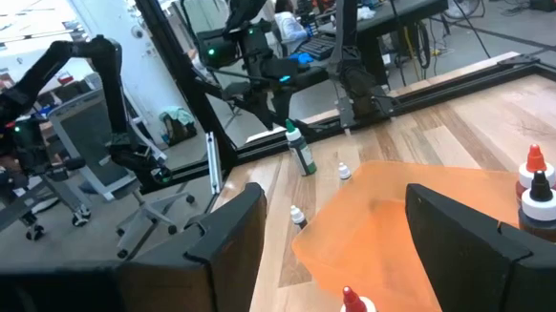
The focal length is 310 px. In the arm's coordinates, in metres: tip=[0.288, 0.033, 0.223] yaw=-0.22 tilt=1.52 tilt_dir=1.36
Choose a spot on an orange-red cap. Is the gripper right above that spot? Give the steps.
Orange-red cap: pixel (536, 163)
Where the gripper would land: below the picture
Offset right in the picture ~ 0.167 m
Offset up in the picture ~ 0.152 m
Picture right, in the arm's axes = (cos(yaw), sin(yaw)) = (cos(-0.22), sin(-0.22)) = (0.976, -0.218)
Picture up, in the arm's axes = (-sin(yaw), cos(yaw)) = (0.218, 0.976)
Move = offset right * picture right + offset up * picture up = 0.167 * (0.976, -0.218) + 0.152 * (0.218, 0.976) = (0.196, 0.112) m
Goal = tip + move = (0.288, 0.033) + (0.196, 0.112) = (0.484, 0.145) m
Length of the move = sqrt(0.196**2 + 0.112**2) = 0.226 m
Lined up (within 0.02 m)? 0.226 >= 0.02, so no
